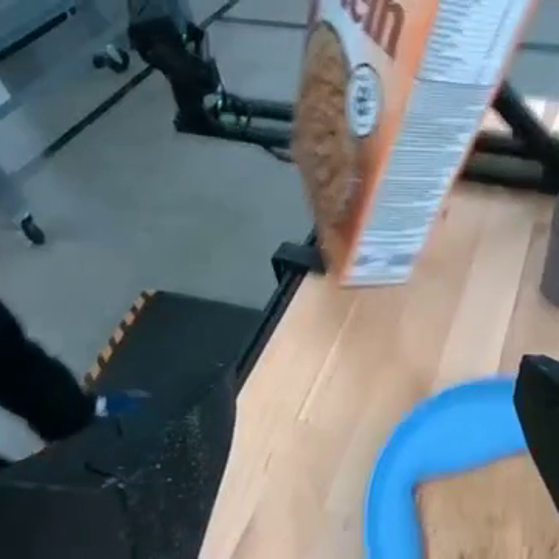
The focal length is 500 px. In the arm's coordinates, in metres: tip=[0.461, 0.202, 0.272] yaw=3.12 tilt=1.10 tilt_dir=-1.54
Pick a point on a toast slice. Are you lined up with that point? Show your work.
Toast slice: pixel (479, 520)
Where the gripper would land if lowered vertically: below the picture
Gap right in the picture ≈ 0.053 m
Gap up in the picture ≈ 0.040 m
Picture right, in the arm's axes = (cos(yaw), sin(yaw)) = (cos(3.12), sin(3.12)) = (-1.000, 0.022)
Picture up, in the arm's axes = (-sin(yaw), cos(yaw)) = (-0.022, -1.000)
Move = gap right * picture right + gap up * picture up = 0.053 * (-1.000, 0.022) + 0.040 * (-0.022, -1.000) = (-0.054, -0.039) m
Goal = tip + move = (0.461, 0.202) + (-0.054, -0.039) = (0.407, 0.163) m
Length of the move = sqrt((-0.054)^2 + (-0.039)^2) = 0.067 m
Lined up (within 0.02 m)? 0.067 >= 0.02, so no
